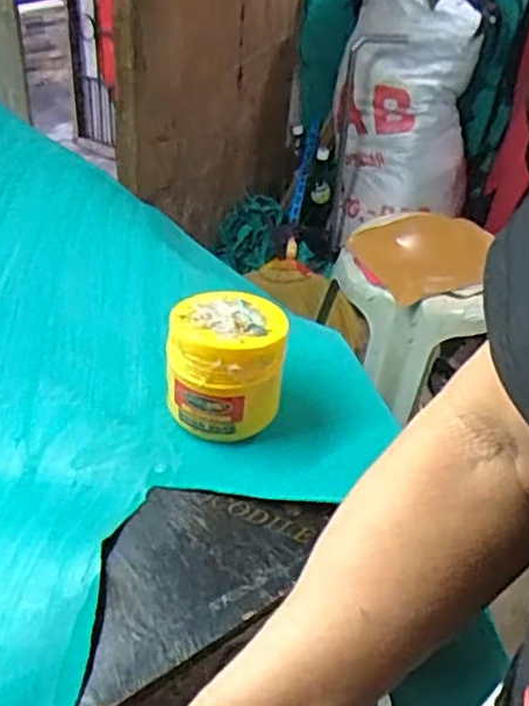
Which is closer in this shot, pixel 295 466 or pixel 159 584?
pixel 159 584

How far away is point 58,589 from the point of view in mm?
478

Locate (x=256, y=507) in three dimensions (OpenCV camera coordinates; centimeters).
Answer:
(-0.6, 11.8, 56.0)

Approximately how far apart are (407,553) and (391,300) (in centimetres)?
78.5

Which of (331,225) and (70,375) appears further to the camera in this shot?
(331,225)

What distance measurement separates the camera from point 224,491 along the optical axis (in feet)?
1.867

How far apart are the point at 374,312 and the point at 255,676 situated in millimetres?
806

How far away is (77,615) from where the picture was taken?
47.0cm

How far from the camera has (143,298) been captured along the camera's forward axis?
0.741 m

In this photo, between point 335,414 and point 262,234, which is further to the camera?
point 262,234

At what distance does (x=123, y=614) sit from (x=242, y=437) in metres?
0.173

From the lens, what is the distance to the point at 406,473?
35.3 centimetres

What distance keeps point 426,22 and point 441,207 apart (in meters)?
0.487

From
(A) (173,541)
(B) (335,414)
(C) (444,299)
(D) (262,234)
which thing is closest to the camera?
(A) (173,541)

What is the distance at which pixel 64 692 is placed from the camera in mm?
441

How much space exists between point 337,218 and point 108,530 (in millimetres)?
1585

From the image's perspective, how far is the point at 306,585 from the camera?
366mm

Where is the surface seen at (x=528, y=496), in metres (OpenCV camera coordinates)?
(0.120, 0.065, 0.342)

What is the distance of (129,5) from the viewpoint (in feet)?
4.488

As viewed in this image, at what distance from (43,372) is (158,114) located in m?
1.060

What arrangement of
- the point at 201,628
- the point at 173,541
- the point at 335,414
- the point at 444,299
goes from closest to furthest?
the point at 201,628 < the point at 173,541 < the point at 335,414 < the point at 444,299

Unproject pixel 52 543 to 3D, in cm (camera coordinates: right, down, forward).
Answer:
(-14.8, 13.3, 50.8)

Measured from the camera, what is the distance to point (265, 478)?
575mm
